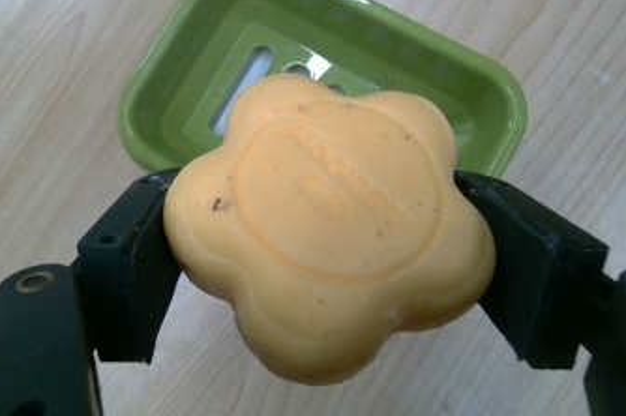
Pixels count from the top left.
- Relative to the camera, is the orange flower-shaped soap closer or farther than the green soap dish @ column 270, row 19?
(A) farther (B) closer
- (B) closer
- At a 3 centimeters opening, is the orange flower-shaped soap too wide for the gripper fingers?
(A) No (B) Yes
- (B) Yes
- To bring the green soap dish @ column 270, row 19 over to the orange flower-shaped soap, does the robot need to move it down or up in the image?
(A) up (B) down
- (B) down
